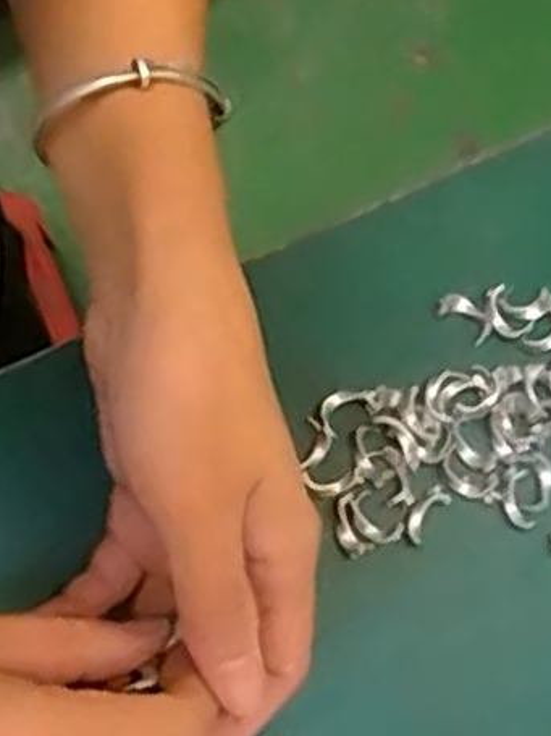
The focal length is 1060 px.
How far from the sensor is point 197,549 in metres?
0.259

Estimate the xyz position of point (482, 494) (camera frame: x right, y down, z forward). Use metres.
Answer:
(0.065, 0.039, 0.337)

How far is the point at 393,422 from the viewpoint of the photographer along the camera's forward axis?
0.334 meters

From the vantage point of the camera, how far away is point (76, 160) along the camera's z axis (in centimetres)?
30.1

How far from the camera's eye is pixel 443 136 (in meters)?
1.145

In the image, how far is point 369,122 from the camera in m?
1.166

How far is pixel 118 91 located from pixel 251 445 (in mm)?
109

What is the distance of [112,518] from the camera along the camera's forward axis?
1.007 feet

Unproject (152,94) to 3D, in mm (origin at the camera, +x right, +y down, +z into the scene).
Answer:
(-35, -78, 295)

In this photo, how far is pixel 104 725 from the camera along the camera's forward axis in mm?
238

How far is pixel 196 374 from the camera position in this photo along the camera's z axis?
258 millimetres

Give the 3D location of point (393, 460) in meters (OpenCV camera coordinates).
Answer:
(0.037, 0.028, 0.338)

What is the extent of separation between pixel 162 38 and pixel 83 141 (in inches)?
1.71

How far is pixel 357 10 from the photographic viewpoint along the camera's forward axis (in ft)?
3.896
